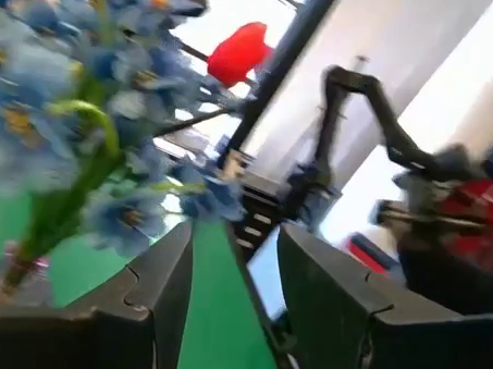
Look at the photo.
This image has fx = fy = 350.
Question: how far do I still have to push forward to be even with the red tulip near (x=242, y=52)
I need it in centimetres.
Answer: 11.9 centimetres

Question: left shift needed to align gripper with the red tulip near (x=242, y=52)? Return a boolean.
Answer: False

